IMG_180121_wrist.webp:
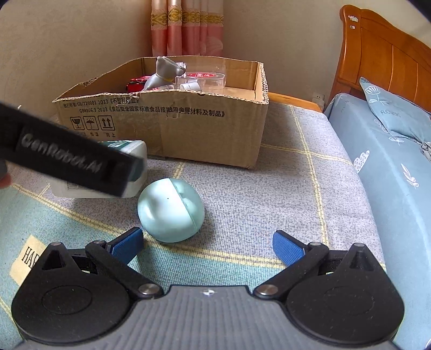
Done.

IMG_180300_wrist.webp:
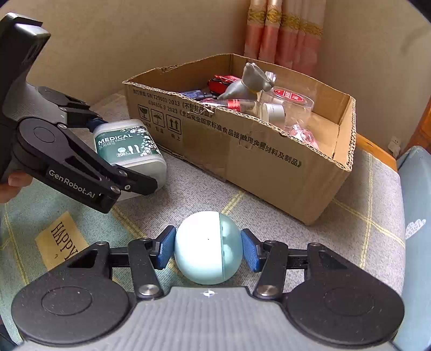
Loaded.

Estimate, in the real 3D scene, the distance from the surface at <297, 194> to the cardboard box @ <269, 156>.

1.6 in

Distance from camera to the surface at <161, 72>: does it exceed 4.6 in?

yes

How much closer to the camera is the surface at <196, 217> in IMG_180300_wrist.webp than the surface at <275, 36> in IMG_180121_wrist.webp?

31.5 in

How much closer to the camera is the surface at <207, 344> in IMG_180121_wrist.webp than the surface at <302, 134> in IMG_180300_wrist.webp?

6.4 in

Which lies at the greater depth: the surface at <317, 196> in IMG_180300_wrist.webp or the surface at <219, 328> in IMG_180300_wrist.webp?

the surface at <317, 196> in IMG_180300_wrist.webp

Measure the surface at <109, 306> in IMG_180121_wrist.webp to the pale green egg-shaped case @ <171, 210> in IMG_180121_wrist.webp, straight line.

3.9 in

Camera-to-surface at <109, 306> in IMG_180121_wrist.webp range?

1.8 in

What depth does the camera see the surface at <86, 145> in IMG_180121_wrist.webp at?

2.5 in

